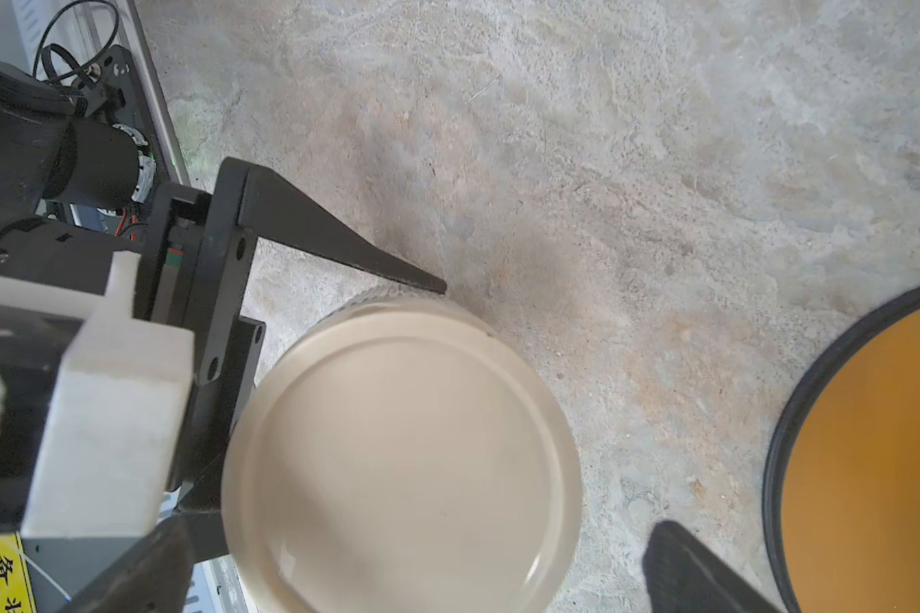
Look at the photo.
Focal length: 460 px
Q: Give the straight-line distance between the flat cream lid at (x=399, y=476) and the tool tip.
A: 0.017 m
